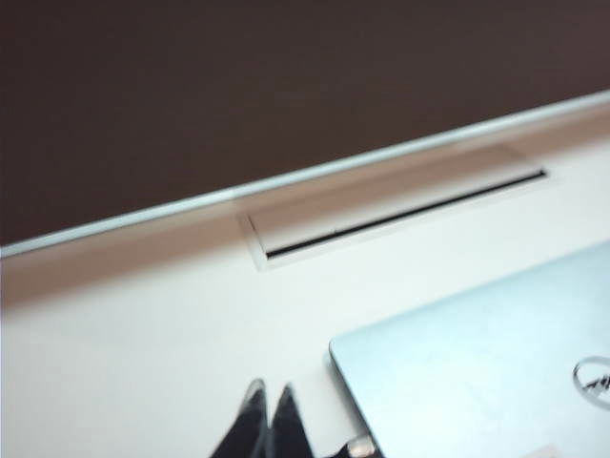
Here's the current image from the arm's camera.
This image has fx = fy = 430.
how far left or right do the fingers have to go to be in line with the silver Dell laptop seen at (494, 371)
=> Maybe 0.138 meters right.
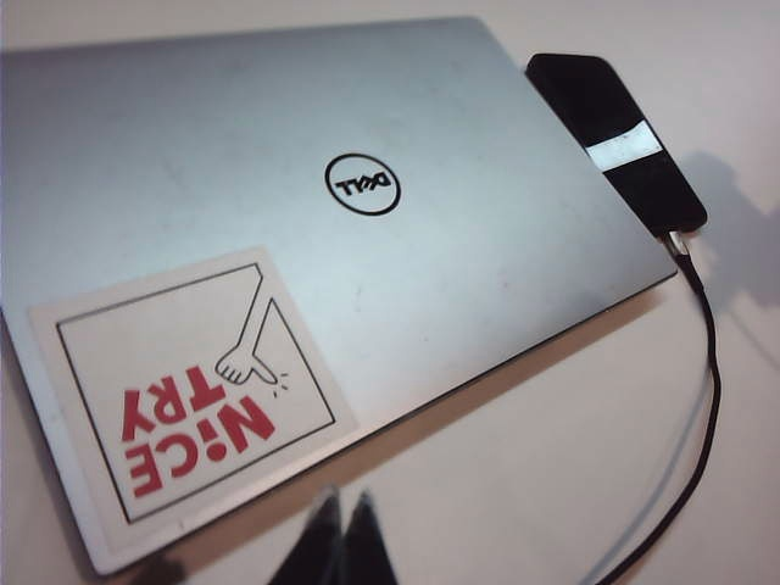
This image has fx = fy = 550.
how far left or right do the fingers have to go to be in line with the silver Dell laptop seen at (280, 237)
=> Maybe 0.047 meters left.
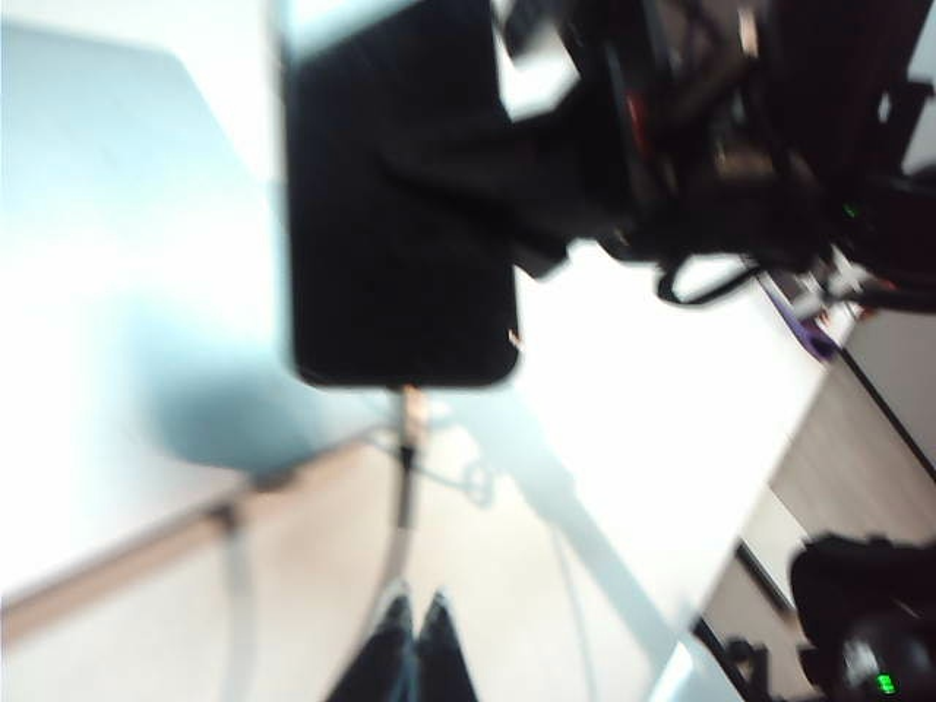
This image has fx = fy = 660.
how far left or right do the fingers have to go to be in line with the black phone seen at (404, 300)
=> Maybe 0.018 meters left.
